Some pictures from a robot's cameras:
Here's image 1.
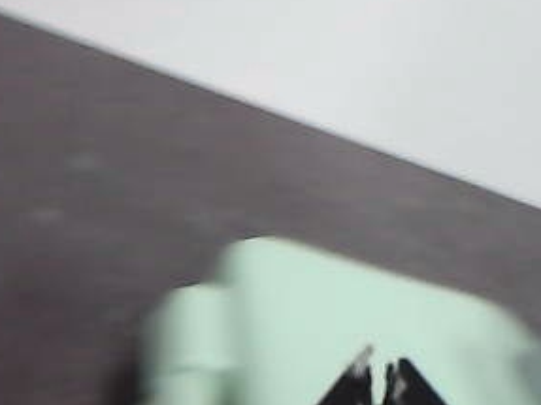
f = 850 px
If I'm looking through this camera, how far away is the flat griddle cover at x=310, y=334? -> 345 millimeters
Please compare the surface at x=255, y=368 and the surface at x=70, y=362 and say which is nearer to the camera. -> the surface at x=255, y=368
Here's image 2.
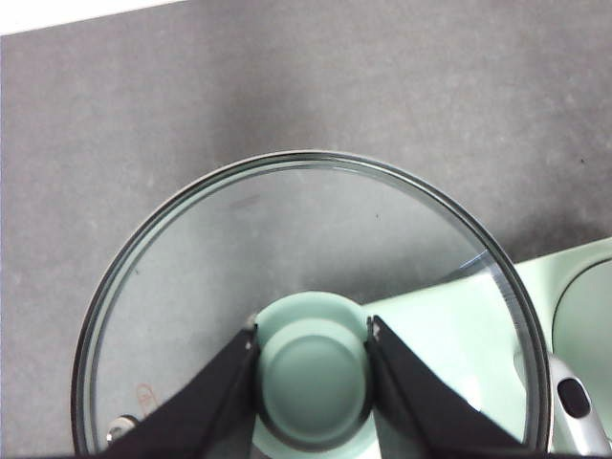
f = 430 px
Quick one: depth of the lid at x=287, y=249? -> 399 millimeters
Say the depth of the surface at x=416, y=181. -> 163 millimeters
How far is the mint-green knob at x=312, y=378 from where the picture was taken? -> 100 millimeters
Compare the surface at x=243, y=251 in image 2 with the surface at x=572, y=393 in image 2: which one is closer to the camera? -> the surface at x=572, y=393 in image 2
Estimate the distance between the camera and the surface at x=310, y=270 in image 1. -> 387 millimeters
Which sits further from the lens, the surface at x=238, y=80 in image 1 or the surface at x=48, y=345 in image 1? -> the surface at x=238, y=80 in image 1
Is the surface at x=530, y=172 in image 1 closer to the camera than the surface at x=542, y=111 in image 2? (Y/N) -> N
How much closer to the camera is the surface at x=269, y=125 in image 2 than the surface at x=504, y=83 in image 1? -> 353 millimeters
